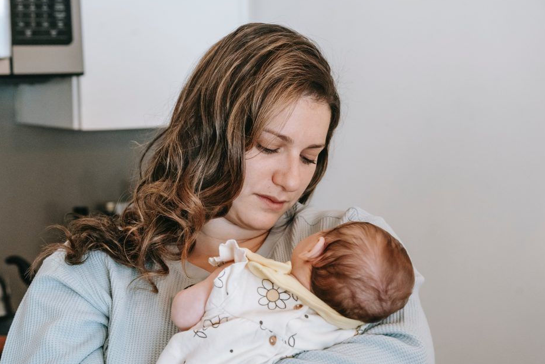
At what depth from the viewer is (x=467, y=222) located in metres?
1.66

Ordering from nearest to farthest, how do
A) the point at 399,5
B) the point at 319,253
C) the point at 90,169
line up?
the point at 319,253
the point at 399,5
the point at 90,169

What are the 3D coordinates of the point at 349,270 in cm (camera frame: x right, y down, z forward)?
(13, 15, 101)

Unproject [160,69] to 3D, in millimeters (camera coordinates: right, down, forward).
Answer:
(-352, -354, 1915)

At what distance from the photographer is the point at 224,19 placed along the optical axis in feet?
6.58

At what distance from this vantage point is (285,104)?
120 cm

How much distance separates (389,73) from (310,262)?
3.06 feet

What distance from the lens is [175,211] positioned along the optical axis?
1.28m

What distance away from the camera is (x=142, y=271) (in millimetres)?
1228

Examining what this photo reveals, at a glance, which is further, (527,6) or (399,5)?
(399,5)

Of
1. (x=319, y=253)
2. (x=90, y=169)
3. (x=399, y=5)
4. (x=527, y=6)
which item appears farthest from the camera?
(x=90, y=169)

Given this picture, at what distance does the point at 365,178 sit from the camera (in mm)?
1946

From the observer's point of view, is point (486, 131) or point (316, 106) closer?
point (316, 106)

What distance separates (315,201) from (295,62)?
100 cm

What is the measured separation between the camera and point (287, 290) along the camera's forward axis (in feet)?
3.48

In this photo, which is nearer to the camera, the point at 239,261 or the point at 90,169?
the point at 239,261

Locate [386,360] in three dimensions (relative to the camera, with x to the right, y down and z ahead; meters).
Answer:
(0.20, 0.31, 1.04)

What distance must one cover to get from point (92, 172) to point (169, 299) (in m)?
1.30

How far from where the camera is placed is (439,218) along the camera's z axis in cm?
173

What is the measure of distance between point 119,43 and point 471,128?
41.3 inches

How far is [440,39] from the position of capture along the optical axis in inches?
65.8

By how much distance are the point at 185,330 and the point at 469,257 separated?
0.90m

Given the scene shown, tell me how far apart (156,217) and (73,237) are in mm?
174
